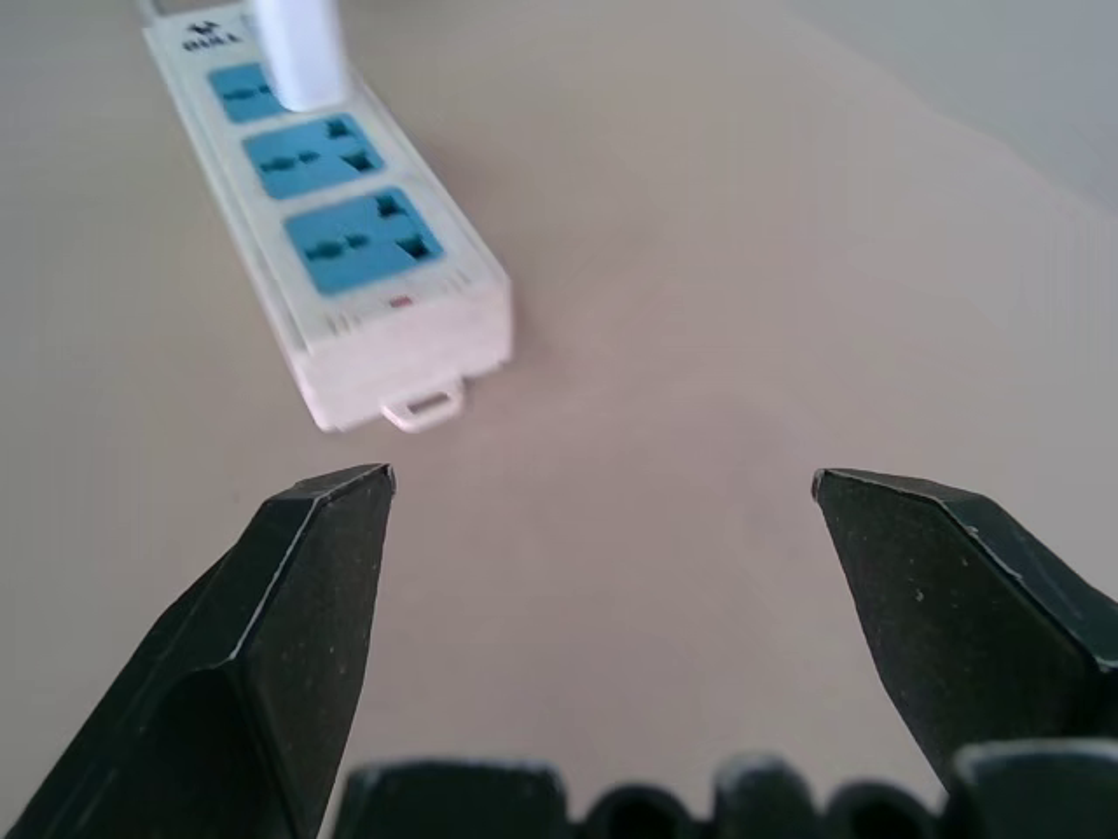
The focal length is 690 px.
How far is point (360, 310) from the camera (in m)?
0.173
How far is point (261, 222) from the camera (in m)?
0.189
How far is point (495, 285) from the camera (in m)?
0.184
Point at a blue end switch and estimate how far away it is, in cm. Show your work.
Location: (355, 243)
Endpoints: (302, 260), (421, 220)
Size in the image = √((421 − 302)² + (260 − 220)²) = 126 px
Actual size ≈ 3.4 cm
Depth = focal length × actual size / size in the image = 690 × 3.4 / 126 = 18.6 cm
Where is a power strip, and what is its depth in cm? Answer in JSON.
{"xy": [386, 298], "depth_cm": 17.6}
